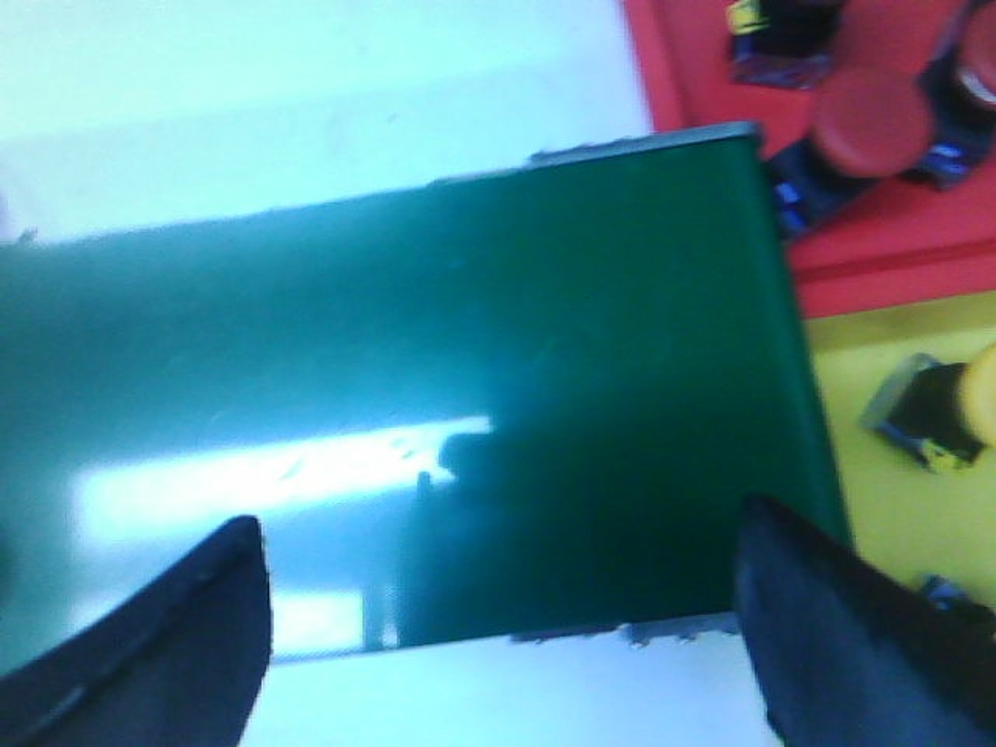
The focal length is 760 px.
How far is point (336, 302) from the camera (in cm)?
24.8
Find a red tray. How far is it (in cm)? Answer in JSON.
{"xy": [911, 241], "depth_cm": 31.6}
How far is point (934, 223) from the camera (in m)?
0.317
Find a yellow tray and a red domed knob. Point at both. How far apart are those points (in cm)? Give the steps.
Yellow tray: pixel (922, 522), depth ≈ 30.1 cm
Red domed knob: pixel (873, 123), depth ≈ 24.7 cm
Gap in the image plane ≈ 14.6 cm
Depth gap = 30.1 − 24.7 = 5.4 cm
Straight-line distance = √(gap in the image plane² + depth gap²) = √(14.6² + 5.4²) = 15.6 cm
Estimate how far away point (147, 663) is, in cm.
7.8
